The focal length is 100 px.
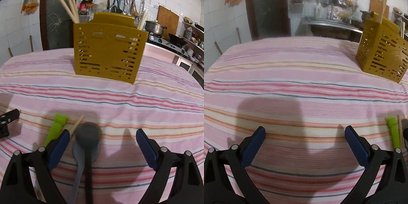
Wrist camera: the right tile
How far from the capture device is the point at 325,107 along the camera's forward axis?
135 mm

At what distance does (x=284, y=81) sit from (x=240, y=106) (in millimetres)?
86

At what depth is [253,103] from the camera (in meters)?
0.133

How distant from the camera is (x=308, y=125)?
0.390 feet

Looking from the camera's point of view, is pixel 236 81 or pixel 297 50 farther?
pixel 297 50

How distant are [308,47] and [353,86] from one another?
0.174 meters

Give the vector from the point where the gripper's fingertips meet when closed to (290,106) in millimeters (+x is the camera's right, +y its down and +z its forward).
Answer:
(-19, -26, 2)

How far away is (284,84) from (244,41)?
1.724 meters

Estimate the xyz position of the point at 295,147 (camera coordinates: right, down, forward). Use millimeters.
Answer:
(-12, 52, 102)

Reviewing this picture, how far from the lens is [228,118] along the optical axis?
114 mm

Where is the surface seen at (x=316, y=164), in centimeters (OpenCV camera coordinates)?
(1.1, 6.9, 9.1)

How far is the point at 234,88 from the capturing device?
0.150 meters

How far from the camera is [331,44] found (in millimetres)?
270

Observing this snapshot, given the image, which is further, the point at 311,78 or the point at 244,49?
the point at 244,49

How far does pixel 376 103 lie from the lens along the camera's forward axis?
0.141 metres

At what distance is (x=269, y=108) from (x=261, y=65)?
12.0 centimetres

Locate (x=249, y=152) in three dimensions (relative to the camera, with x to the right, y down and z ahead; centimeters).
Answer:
(-5.0, 4.5, 6.7)

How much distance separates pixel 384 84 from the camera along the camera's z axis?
17.1 cm

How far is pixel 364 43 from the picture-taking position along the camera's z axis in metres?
0.177

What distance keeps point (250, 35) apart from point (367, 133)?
1782mm

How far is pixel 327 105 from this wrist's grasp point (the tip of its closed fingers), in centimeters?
4.3

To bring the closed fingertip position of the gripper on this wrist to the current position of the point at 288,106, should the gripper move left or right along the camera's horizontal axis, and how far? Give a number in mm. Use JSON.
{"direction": "left", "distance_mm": 23}

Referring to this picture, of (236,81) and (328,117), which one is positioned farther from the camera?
(236,81)

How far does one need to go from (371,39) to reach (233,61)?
0.361 metres

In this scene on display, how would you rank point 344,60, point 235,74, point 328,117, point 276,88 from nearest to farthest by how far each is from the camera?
point 328,117 → point 276,88 → point 235,74 → point 344,60

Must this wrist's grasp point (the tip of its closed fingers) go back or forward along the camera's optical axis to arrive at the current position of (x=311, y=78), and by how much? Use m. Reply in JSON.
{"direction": "forward", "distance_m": 0.036}

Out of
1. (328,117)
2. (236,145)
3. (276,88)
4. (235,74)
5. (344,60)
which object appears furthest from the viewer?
(344,60)
